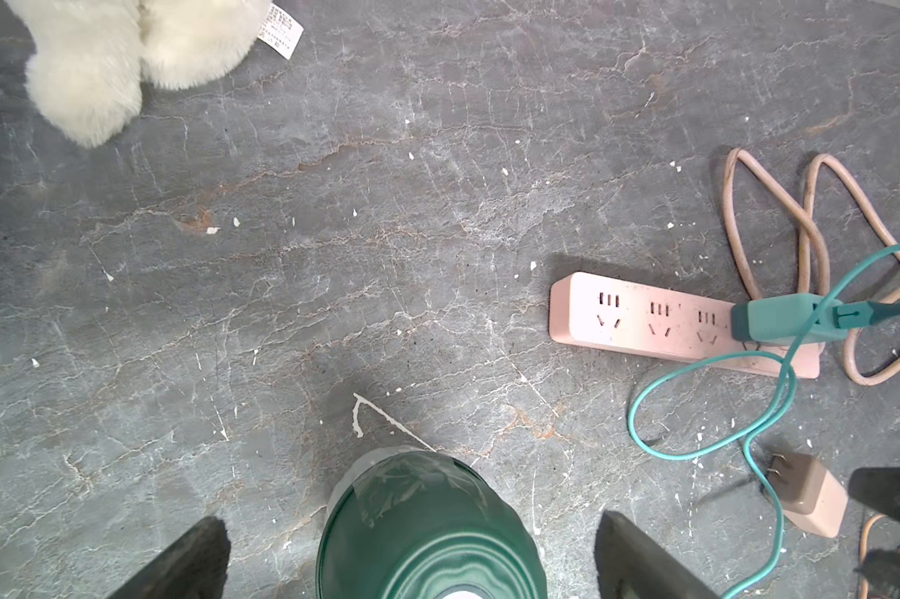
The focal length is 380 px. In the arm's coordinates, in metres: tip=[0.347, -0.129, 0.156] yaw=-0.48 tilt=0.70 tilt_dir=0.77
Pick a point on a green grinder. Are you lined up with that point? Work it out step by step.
Green grinder: pixel (428, 559)
Going straight down, the gripper lands at: (376, 495)
Offset right in the image ~ 0.013 m
Offset up in the image ~ -0.015 m
Image right, in the arm's axes = (cos(yaw), sin(yaw)) = (cos(-0.48), sin(-0.48)) = (0.887, -0.462)
Image up, in the arm's axes = (-sin(yaw), cos(yaw)) = (0.462, 0.887)
Move = offset right * image right + offset up * image up = 0.013 * (0.887, -0.462) + (-0.015) * (0.462, 0.887) = (0.005, -0.019) m
New position = tip + move = (0.347, -0.129) + (0.005, -0.019) = (0.352, -0.148) m
Length of the move = sqrt(0.005**2 + (-0.019)**2) = 0.01965 m
Lined up (within 0.02 m)? 0.01965 < 0.02, so yes
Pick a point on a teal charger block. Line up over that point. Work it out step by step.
Teal charger block: pixel (776, 319)
Going straight down, the gripper lands at: (376, 495)
Offset right in the image ~ 0.275 m
Offset up in the image ~ 0.082 m
Image right, in the arm's axes = (cos(yaw), sin(yaw)) = (cos(-0.48), sin(-0.48)) = (0.887, -0.462)
Image up, in the arm's axes = (-sin(yaw), cos(yaw)) = (0.462, 0.887)
Move = offset right * image right + offset up * image up = 0.275 * (0.887, -0.462) + 0.082 * (0.462, 0.887) = (0.282, -0.054) m
New position = tip + move = (0.347, -0.129) + (0.282, -0.054) = (0.629, -0.183) m
Length of the move = sqrt(0.282**2 + (-0.054)**2) = 0.287 m
Lined up to begin with (within 0.02 m)? 0.287 >= 0.02, so no
